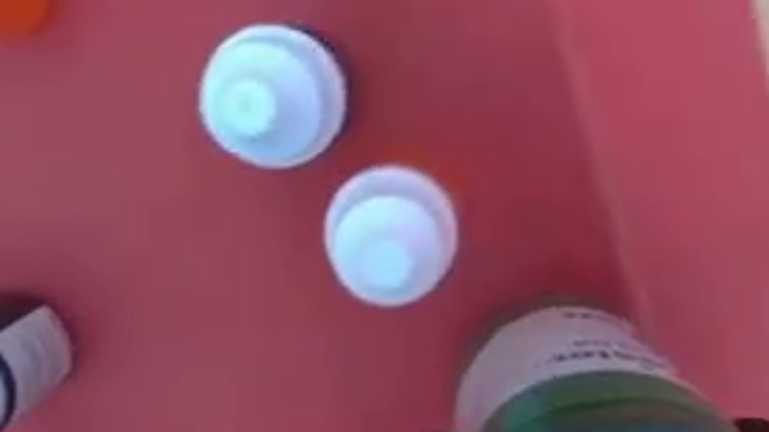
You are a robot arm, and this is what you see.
What gripper opening do I need for the white cap at pixel (275,78)?
Answer:
That'd be about 0.018 m.
Guess how far the white cap at pixel (275,78) is from the lens.
Answer:
Maybe 0.109 m.
